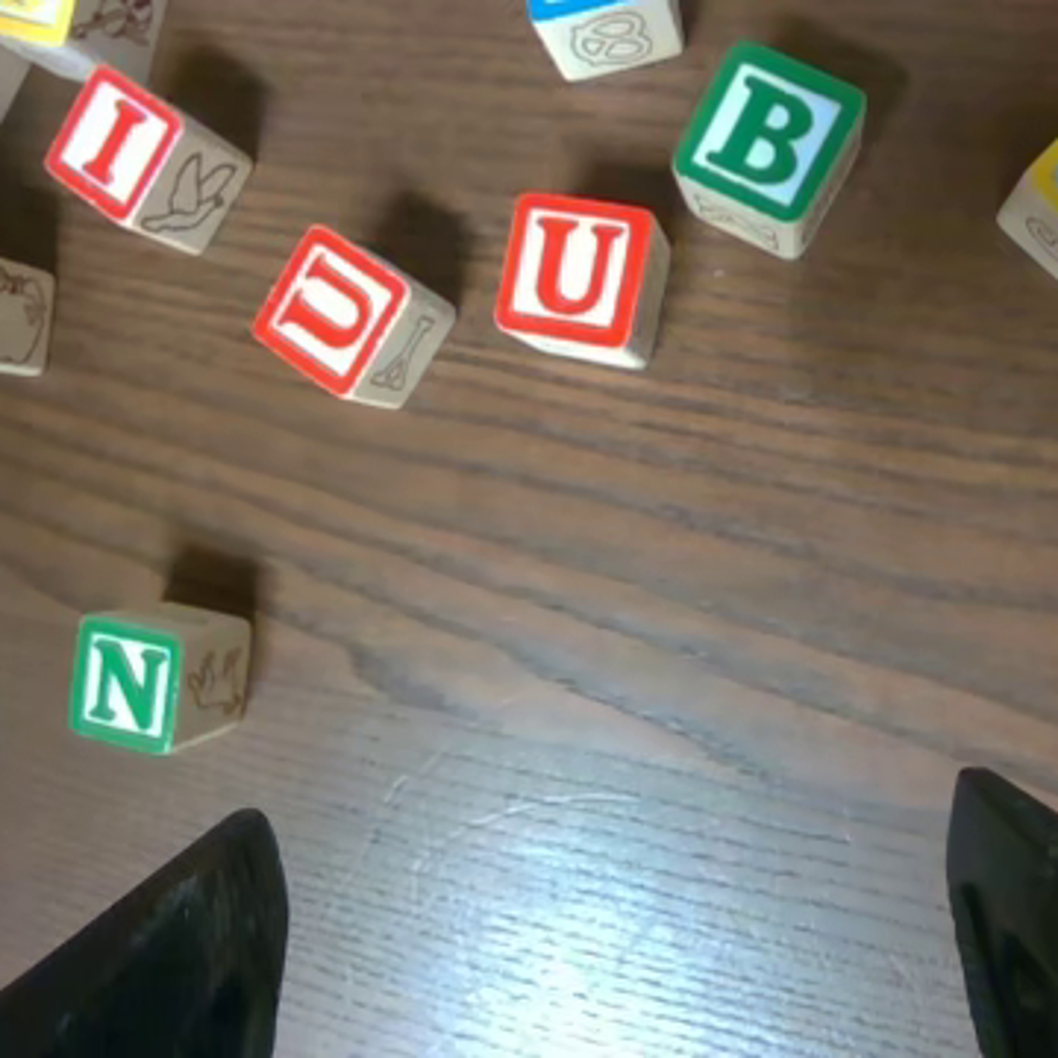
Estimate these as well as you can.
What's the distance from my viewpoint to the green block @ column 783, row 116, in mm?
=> 192 mm.
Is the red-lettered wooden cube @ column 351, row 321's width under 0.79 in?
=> No.
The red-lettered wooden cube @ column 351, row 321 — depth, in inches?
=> 8.4 in.
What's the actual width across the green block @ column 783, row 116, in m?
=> 0.030 m.
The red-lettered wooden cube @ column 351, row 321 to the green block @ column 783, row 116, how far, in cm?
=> 10.2 cm.
